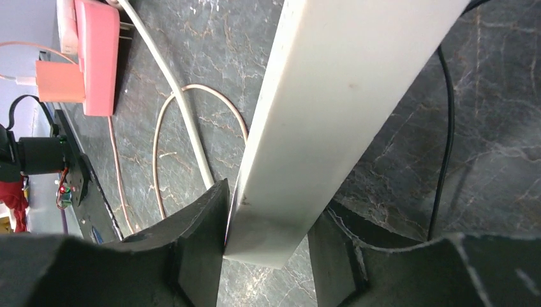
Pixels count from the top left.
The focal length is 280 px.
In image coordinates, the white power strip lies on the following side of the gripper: right.
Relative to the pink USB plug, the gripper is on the right.
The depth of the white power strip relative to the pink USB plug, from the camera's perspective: closer.
